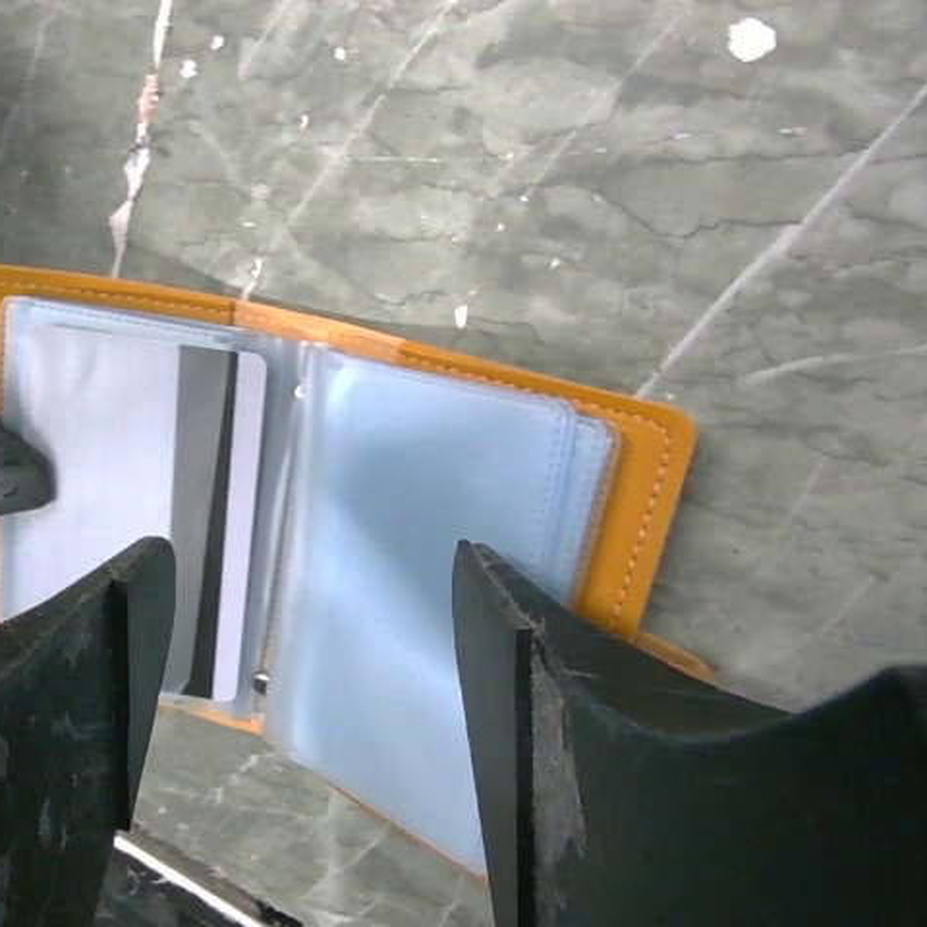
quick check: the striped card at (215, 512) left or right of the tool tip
Left, that's it.
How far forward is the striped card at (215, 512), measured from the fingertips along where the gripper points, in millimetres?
That'd be 30 mm.
